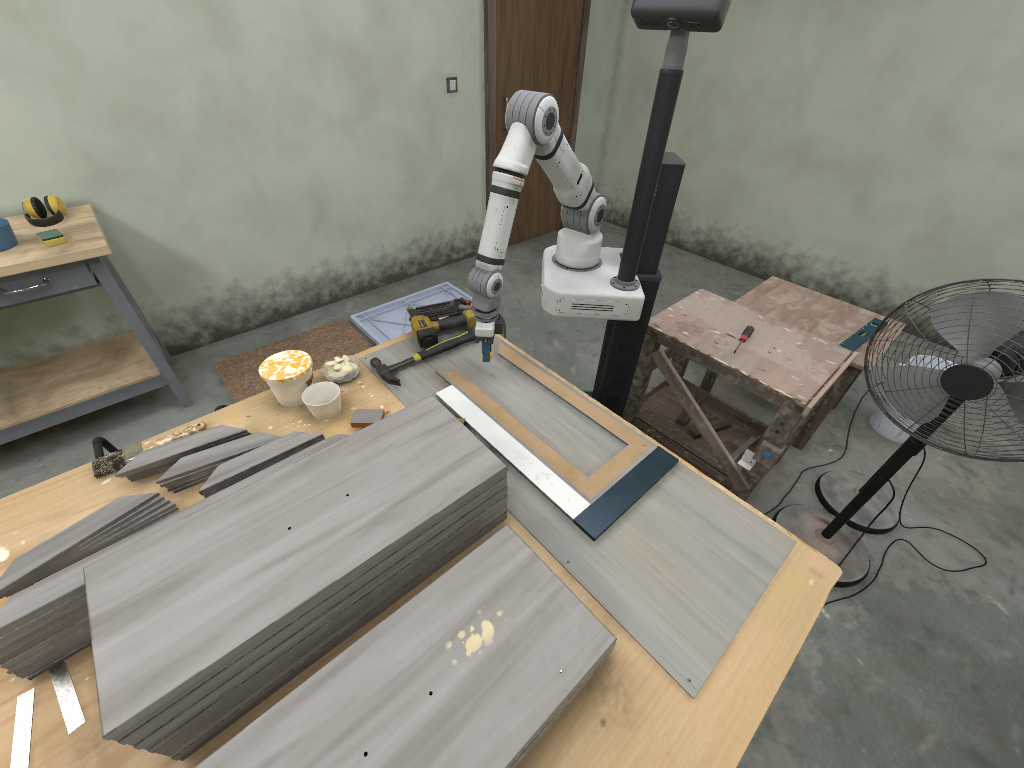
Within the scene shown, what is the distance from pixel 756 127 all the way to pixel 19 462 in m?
4.78

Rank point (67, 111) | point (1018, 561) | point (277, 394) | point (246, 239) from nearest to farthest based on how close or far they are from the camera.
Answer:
point (277, 394)
point (1018, 561)
point (67, 111)
point (246, 239)

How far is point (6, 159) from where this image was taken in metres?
1.77

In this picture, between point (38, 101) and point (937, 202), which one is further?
point (937, 202)

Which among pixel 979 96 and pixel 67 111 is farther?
pixel 979 96

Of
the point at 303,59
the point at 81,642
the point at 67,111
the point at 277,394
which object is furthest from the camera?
the point at 303,59

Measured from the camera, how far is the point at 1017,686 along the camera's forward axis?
1.38 meters

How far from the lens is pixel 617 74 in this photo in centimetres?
372.5

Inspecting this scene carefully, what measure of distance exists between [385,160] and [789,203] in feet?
9.63

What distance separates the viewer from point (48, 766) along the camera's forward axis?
0.58 m

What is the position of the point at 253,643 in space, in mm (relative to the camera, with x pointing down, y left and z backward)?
(344, 342, -562)

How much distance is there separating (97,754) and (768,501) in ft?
7.06

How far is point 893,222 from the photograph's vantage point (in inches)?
109.57

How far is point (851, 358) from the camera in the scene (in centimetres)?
161.0

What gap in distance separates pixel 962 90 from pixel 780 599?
3.24m

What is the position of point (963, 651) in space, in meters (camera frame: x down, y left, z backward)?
(0.914, -1.542, -1.450)

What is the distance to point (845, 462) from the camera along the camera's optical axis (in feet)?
6.78

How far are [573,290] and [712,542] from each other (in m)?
0.75

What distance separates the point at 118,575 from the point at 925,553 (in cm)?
253.1

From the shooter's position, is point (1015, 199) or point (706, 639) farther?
point (1015, 199)

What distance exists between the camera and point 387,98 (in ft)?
8.60

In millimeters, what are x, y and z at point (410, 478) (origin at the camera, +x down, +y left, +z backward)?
(166, 178, -746)

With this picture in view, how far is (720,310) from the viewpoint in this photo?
1859mm
